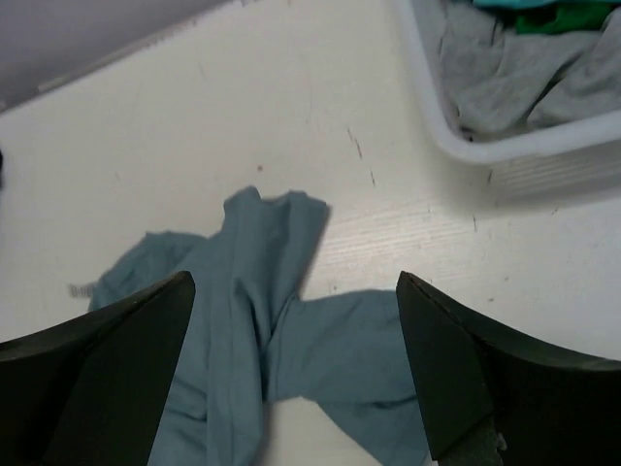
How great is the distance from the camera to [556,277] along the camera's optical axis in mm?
313

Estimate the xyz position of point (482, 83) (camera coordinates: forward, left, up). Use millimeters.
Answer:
(319, -146, 132)

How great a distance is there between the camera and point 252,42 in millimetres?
457

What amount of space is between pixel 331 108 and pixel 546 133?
0.734 feet

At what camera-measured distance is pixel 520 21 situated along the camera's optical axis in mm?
316

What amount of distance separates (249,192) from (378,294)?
16.3 cm

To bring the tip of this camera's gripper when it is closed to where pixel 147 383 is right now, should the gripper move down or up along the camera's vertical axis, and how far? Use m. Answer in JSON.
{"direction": "down", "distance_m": 0.025}

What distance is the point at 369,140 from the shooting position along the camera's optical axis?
1.269 ft

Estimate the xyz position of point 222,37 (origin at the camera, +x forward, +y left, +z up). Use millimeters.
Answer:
(474, 111, 253)

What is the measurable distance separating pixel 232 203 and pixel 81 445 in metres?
0.340

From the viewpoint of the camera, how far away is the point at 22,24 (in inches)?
18.47

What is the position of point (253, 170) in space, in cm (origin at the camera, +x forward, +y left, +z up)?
(42.6, 6.4, 7.7)

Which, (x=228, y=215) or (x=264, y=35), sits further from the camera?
(x=264, y=35)

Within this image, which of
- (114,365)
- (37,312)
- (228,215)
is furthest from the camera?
(37,312)

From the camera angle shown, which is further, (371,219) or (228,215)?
(228,215)

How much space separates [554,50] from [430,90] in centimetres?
10.3

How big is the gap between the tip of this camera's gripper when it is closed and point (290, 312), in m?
0.240

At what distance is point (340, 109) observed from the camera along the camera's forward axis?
0.403m

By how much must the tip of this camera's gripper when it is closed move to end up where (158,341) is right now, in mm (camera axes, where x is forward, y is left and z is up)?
(-33, 41, -15)

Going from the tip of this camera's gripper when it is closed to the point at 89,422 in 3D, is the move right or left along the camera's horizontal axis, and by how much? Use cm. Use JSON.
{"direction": "left", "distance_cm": 4.1}

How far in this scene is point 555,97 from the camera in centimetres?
28.3

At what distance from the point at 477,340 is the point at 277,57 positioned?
43.4 centimetres

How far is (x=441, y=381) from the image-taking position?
0.334ft

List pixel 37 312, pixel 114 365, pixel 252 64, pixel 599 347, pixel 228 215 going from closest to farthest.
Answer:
pixel 114 365
pixel 599 347
pixel 228 215
pixel 252 64
pixel 37 312

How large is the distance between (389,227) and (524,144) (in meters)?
0.146

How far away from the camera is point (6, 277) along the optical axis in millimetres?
534

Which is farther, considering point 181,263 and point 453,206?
point 181,263
